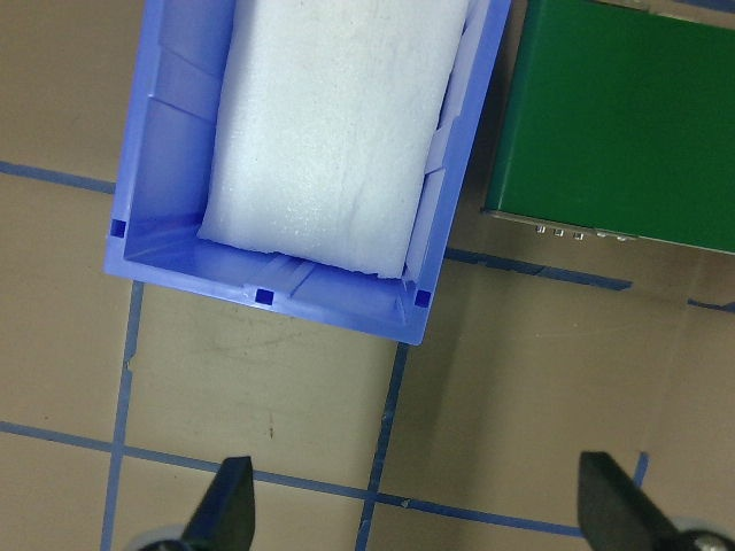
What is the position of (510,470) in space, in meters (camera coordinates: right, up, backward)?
(0.129, -0.178, -0.493)

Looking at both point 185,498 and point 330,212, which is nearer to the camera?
point 330,212

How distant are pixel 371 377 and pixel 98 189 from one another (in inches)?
11.25

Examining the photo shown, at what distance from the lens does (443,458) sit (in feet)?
1.61

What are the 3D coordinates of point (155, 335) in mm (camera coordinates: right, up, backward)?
(-191, -52, -474)

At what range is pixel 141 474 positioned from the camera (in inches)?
19.60

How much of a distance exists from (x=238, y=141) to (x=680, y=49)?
0.32 meters

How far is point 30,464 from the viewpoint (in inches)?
19.58

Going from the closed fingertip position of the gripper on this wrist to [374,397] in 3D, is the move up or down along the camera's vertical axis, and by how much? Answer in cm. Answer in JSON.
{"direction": "down", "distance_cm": 5.1}

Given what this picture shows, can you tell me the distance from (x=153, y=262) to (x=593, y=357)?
371mm

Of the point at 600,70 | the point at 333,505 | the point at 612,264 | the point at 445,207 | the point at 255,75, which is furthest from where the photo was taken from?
the point at 333,505

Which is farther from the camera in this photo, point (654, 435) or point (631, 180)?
point (654, 435)

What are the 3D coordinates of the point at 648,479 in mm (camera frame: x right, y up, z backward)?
(258, -188, -493)

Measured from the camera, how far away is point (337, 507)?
0.50m

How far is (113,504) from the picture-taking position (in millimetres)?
503

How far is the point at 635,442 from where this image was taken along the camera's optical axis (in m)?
0.49

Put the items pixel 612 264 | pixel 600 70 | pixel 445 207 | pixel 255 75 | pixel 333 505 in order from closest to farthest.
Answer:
pixel 445 207 → pixel 600 70 → pixel 255 75 → pixel 612 264 → pixel 333 505

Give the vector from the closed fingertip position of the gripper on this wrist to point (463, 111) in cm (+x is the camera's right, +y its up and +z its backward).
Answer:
(4.1, 15.3, -14.6)

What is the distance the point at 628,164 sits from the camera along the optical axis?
0.37 meters

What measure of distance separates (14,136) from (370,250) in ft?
1.04

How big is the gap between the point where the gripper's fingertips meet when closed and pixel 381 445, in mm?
344

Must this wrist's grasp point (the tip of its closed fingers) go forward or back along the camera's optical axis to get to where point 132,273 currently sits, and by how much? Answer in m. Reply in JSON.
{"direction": "forward", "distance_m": 0.165}

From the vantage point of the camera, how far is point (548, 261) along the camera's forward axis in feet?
1.50

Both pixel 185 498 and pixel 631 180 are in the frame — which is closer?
pixel 631 180

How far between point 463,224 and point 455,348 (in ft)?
0.36

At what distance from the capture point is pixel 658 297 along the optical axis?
0.46 metres

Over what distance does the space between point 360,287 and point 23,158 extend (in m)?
0.31
